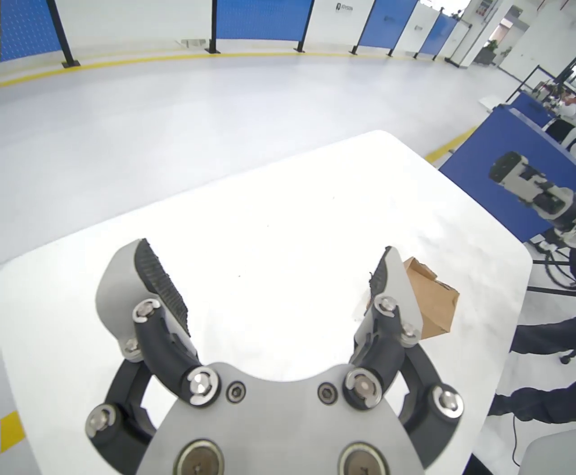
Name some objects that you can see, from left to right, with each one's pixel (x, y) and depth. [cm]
1. blue partition panel: [279, 20]; 244.8 cm
2. white partition panel: [331, 21]; 283.2 cm
3. blue partition panel: [387, 22]; 331.6 cm
4. white partition panel: [420, 22]; 370.4 cm
5. brown cardboard box: [437, 301]; 29.5 cm
6. blue partition panel: [444, 25]; 410.1 cm
7. white partition panel: [461, 29]; 432.4 cm
8. green potted plant: [487, 55]; 477.3 cm

